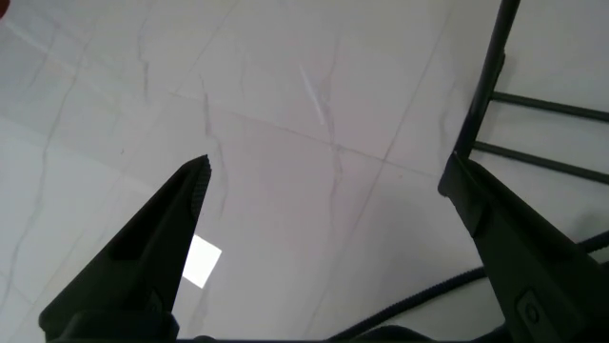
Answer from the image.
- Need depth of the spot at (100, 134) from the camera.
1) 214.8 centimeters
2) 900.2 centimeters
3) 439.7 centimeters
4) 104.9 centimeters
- 4) 104.9 centimeters
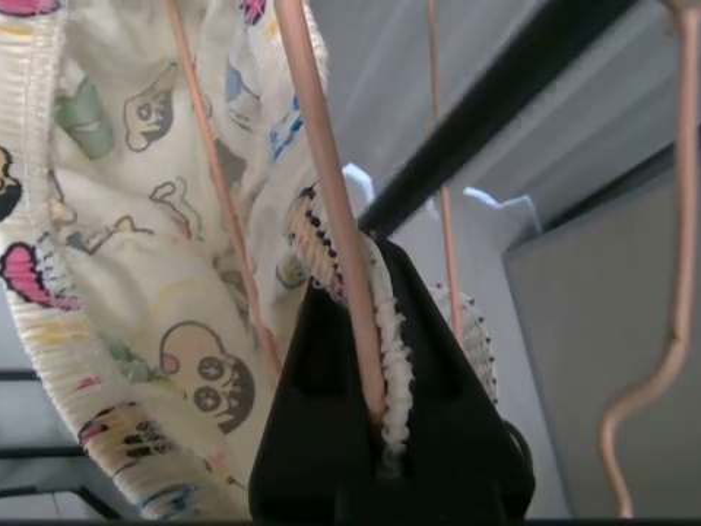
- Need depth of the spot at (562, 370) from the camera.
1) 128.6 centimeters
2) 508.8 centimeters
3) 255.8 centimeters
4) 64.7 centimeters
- 1) 128.6 centimeters
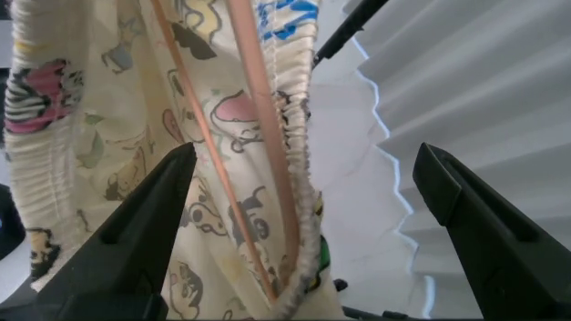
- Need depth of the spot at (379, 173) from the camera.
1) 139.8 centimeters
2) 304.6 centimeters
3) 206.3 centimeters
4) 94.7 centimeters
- 1) 139.8 centimeters
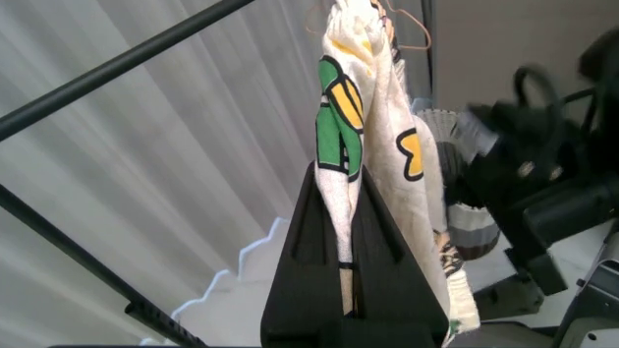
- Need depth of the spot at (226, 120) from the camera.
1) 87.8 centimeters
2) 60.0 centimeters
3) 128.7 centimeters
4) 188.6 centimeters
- 3) 128.7 centimeters
